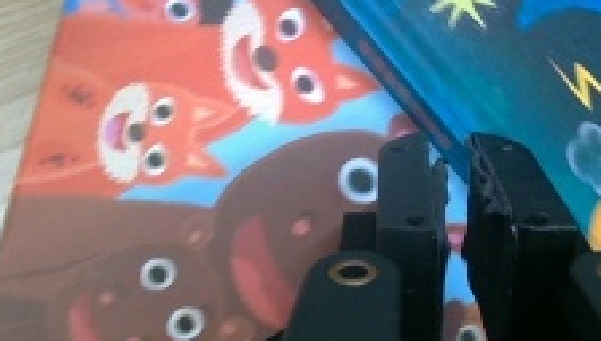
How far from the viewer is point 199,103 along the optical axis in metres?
0.12

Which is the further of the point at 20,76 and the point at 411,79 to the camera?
the point at 20,76

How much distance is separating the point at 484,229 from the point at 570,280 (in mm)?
17

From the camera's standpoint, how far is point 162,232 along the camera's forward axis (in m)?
0.11

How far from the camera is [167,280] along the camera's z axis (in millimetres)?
105

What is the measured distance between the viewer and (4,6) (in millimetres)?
136

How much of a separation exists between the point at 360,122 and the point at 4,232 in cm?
6.6

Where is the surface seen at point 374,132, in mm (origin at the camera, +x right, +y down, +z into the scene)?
(16, -8, 120)

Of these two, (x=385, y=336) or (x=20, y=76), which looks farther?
(x=20, y=76)

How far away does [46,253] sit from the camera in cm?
10.3

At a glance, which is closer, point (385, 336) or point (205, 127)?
point (385, 336)

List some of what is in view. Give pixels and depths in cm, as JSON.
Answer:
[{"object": "fox book", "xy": [159, 202], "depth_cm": 10.9}]

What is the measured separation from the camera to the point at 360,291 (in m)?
0.07

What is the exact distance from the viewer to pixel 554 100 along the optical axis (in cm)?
11.9

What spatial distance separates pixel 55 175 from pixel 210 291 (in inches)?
1.30

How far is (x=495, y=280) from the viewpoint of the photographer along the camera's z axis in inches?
3.02

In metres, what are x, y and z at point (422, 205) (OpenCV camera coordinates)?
(0.016, 0.005, 0.076)

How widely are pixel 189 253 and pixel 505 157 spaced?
0.188ft
